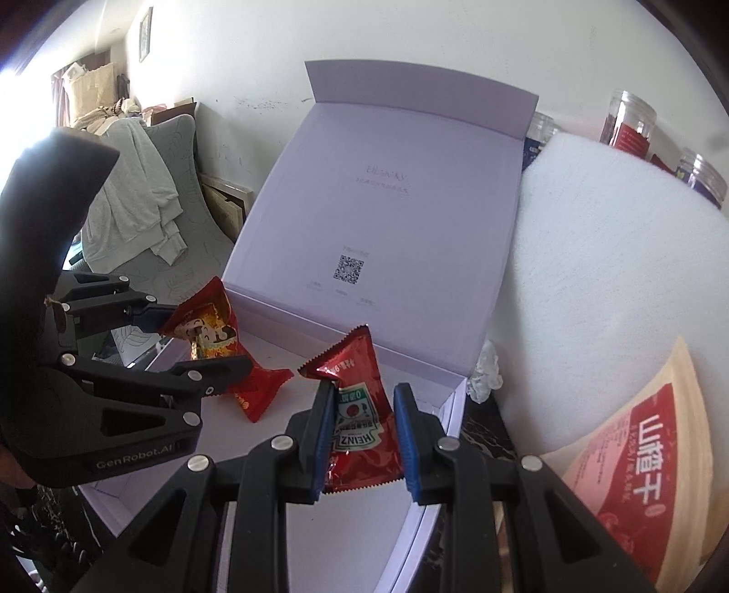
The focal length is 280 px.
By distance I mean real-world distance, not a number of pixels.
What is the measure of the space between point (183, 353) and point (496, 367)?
0.264 metres

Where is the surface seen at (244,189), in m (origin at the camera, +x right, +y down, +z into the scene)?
(-0.353, -0.377, 0.724)

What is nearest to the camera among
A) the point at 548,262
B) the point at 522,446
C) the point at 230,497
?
the point at 230,497

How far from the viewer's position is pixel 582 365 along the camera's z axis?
5.44 inches

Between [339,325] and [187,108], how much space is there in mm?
1023

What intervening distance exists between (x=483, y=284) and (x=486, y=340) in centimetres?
5.7

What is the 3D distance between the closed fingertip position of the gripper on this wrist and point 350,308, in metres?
0.087

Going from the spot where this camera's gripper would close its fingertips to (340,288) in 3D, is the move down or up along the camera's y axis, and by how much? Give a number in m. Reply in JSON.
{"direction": "up", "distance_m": 0.057}

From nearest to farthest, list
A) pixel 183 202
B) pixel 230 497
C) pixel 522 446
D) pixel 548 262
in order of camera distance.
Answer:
1. pixel 230 497
2. pixel 548 262
3. pixel 522 446
4. pixel 183 202

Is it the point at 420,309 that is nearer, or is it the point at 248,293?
the point at 420,309

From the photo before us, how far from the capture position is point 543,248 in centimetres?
16.9

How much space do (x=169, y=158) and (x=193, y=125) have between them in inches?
4.74

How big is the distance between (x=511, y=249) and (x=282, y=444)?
0.663 feet

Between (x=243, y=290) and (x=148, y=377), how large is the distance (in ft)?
0.472

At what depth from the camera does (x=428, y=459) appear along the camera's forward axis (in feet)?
0.241

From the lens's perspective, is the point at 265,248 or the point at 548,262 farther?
the point at 265,248

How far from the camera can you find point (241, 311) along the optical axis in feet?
0.790

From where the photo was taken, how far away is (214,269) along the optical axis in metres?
0.721

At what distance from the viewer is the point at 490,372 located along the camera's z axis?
0.213 meters

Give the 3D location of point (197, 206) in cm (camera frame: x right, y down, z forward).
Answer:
(-50.1, -32.9, 69.5)

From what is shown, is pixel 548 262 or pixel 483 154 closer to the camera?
pixel 548 262

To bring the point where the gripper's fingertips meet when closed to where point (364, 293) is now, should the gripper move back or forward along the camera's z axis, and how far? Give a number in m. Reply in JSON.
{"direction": "forward", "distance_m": 0.074}

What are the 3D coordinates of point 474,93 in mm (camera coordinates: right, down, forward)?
(98, -194, 173)

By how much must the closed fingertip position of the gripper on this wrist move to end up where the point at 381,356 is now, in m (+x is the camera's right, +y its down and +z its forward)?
(0.013, -0.007, 0.076)

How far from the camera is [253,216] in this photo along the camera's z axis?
0.756 feet

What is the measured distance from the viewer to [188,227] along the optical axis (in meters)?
0.688

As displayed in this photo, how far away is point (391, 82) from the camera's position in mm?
194
